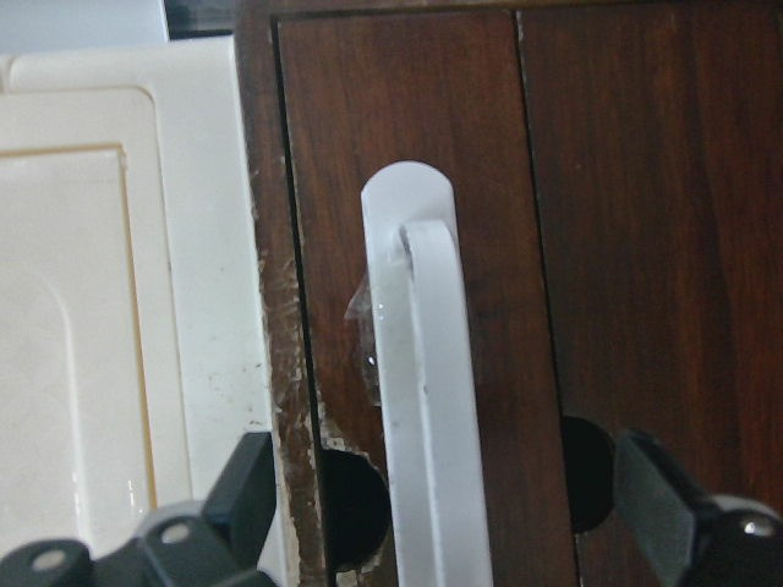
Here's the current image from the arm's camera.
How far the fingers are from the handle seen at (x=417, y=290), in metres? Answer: ~0.041 metres
